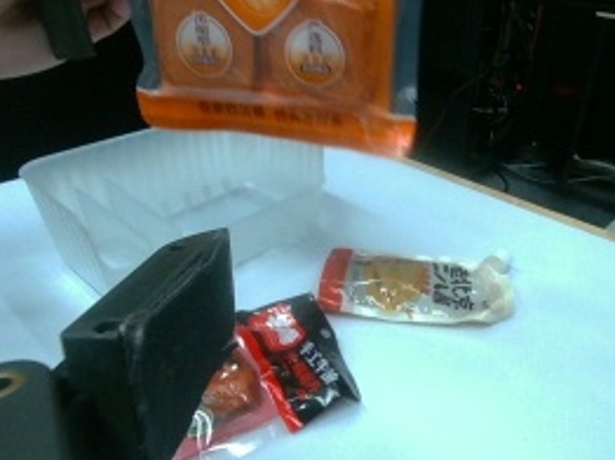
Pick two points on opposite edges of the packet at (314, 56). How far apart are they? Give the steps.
Actual size ~ 16.3 cm
Opposite edges: (144, 56), (416, 56)
Size in the image = 416 - 144 = 272 px
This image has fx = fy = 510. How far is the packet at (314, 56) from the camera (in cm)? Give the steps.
Depth = focal length * actual size / size in the image = 510 * 16.3 / 272 = 30.6 cm
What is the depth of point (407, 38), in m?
0.275
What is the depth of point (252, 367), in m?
0.338
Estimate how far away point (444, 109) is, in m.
1.739
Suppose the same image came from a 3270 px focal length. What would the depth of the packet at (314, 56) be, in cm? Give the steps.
Depth = focal length * actual size / size in the image = 3270 * 16.3 / 272 = 196.0 cm
